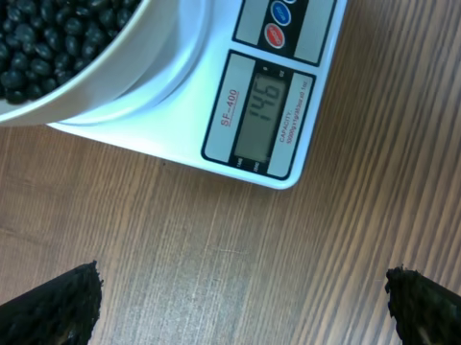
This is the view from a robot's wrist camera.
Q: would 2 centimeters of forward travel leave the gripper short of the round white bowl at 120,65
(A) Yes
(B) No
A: (A)
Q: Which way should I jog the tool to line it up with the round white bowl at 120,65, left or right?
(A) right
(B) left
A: (B)
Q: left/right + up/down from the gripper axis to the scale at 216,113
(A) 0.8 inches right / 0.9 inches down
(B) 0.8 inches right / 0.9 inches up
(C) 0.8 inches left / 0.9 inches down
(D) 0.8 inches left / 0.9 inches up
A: (D)
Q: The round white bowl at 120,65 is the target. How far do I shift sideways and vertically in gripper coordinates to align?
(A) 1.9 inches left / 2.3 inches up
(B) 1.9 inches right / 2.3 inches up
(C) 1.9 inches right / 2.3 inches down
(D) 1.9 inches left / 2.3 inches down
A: (A)
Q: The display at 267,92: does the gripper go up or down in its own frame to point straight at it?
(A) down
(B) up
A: (B)
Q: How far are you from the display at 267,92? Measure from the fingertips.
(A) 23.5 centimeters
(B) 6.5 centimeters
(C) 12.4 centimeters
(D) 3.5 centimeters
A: (C)
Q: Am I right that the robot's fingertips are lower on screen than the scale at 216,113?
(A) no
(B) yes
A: (B)
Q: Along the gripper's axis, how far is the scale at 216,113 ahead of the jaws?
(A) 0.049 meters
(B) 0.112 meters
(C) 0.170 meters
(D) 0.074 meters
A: (B)
